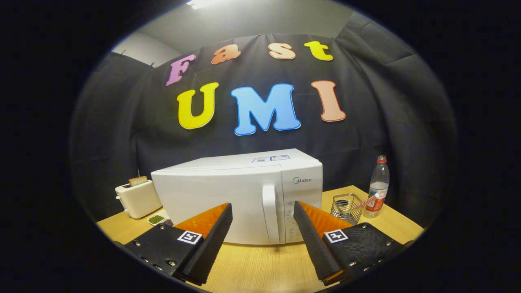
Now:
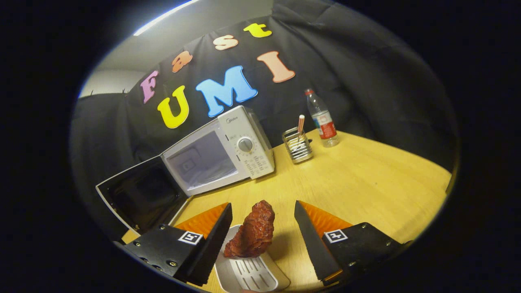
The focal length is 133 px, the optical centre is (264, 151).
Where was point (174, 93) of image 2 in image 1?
[203, 88]
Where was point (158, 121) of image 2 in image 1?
[172, 113]
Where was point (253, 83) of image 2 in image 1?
[299, 111]
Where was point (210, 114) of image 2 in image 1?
[237, 132]
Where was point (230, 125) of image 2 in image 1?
[295, 187]
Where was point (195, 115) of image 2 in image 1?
[218, 124]
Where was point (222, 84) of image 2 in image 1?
[264, 99]
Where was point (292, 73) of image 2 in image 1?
[343, 115]
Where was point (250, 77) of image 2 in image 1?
[298, 103]
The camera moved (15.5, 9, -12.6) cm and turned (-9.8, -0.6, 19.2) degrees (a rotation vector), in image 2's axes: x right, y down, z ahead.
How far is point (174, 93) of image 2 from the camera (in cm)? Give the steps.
In image 1: (203, 88)
Lens distortion: too large to triangulate
Depth by eye ≈ 74.5 cm
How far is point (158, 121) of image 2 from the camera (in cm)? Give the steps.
In image 1: (172, 113)
Lens distortion: too large to triangulate
Depth by eye ≈ 78.8 cm
